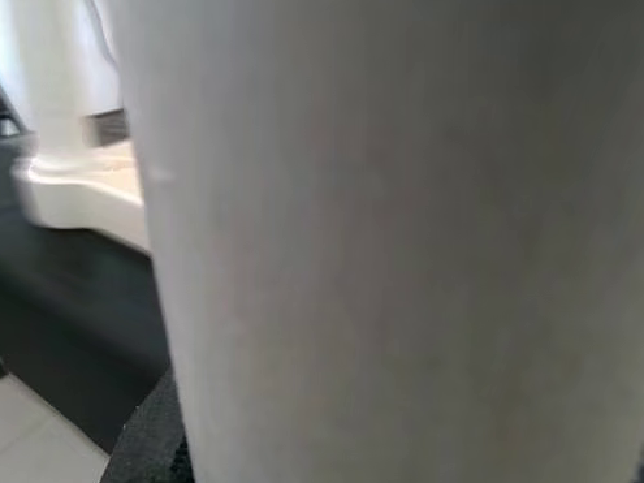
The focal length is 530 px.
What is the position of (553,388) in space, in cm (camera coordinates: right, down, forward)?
(2.4, 1.5, 5.4)

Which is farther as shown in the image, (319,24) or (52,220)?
(52,220)

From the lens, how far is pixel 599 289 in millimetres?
51

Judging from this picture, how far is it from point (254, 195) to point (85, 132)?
0.457m

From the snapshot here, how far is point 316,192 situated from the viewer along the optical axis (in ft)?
0.158

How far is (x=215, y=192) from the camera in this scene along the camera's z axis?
52mm

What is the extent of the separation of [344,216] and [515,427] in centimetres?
2.9

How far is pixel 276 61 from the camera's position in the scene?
0.046 metres

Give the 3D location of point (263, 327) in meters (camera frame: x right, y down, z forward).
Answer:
(-0.006, 0.009, 0.054)

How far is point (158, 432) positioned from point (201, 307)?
0.072 ft

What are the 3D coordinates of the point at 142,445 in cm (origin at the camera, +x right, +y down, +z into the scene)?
(-2.3, 2.6, 6.7)

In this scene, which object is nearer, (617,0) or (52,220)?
(617,0)

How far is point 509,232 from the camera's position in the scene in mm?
47

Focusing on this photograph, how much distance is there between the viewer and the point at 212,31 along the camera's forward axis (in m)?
0.047

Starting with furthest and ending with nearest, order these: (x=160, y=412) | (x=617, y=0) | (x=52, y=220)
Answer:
(x=52, y=220) → (x=160, y=412) → (x=617, y=0)

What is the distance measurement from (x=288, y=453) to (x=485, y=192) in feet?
0.116

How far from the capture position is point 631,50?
1.69 inches

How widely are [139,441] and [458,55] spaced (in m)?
0.059

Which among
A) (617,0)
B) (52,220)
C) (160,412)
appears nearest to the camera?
(617,0)

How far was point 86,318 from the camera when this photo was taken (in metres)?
0.316

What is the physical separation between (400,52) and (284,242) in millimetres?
20

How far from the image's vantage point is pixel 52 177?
1.336 feet

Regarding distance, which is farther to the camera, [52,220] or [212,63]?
[52,220]
